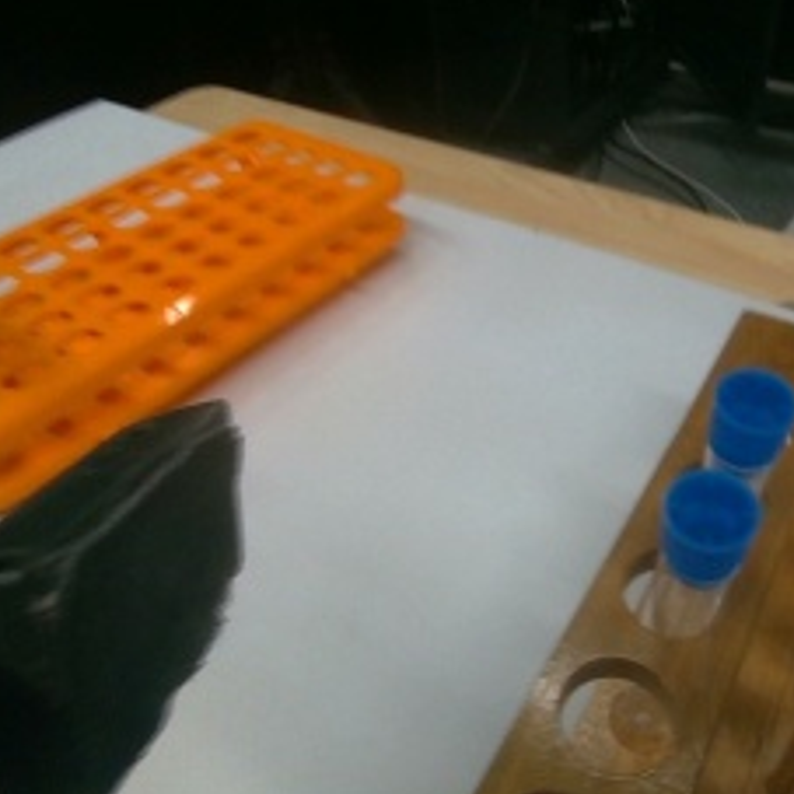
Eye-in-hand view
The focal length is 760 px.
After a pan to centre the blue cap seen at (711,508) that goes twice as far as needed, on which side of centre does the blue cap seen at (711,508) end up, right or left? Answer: Left.
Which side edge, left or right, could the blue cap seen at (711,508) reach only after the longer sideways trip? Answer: Left.
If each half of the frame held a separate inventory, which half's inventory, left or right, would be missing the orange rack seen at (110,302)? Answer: Right.
